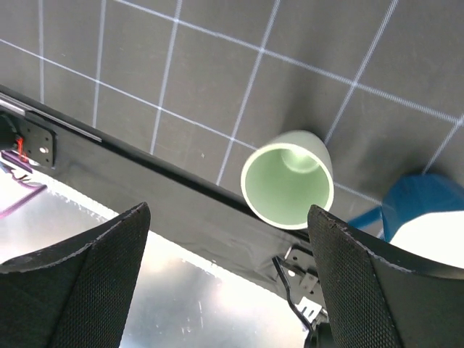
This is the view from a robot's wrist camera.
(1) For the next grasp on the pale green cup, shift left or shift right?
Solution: right
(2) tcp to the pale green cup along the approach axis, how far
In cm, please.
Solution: 12.0
